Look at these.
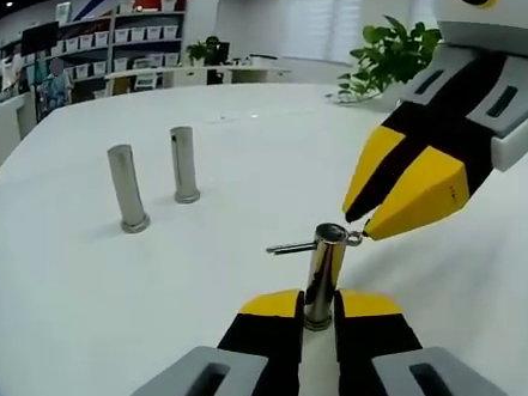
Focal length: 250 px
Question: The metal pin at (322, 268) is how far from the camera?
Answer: 4.1 inches.

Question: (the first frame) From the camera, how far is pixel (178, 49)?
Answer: 162.0 inches.

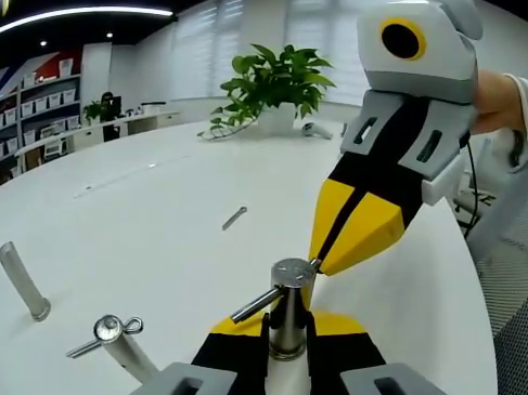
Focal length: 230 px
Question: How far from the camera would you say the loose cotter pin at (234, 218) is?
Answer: 10.3 inches.

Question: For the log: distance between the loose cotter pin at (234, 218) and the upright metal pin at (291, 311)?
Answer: 6.8 inches.

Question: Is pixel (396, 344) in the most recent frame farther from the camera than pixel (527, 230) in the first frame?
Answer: No.

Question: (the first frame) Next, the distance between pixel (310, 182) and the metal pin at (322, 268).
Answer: 6.9 inches.

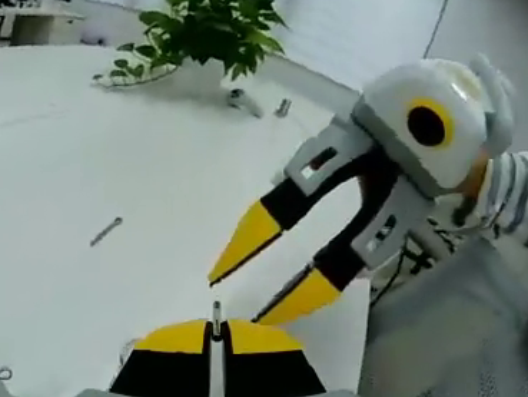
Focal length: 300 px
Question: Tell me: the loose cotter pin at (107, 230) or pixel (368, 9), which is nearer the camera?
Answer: The loose cotter pin at (107, 230).

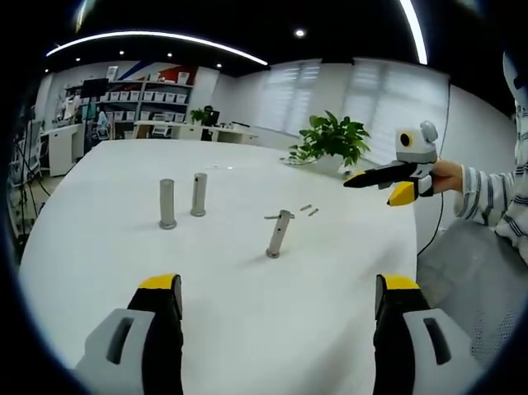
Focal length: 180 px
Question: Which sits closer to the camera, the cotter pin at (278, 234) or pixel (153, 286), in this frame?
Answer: Pixel (153, 286).

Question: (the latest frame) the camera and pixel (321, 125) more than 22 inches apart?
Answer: Yes.

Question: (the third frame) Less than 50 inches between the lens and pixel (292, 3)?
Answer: No.

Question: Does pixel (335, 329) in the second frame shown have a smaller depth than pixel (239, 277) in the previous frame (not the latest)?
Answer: Yes.

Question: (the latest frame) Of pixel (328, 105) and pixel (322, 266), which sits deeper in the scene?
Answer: Pixel (328, 105).

